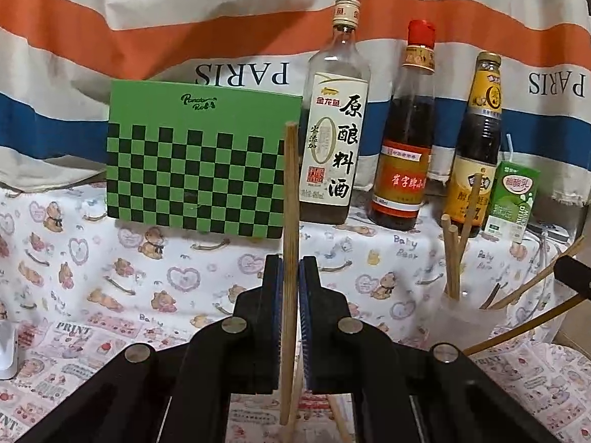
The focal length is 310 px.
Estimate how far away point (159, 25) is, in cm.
28.9
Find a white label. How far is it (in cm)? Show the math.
Location: (339, 97)
Edge pixels: (323, 203), (342, 76)
Span in the image = sqrt((342 - 323)^2 + (203 - 76)^2) = 128 px
Actual span: about 13.8 cm
Depth = focal length * actual span / span in the image = 310 * 13.8 / 128 = 33.4 cm
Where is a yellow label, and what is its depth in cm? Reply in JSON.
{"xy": [466, 168], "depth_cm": 34.6}
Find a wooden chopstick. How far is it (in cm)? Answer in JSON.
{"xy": [505, 301], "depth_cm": 26.2}
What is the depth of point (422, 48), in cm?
31.7
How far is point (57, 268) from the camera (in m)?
0.294
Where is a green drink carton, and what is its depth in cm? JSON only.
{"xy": [516, 182], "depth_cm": 35.1}
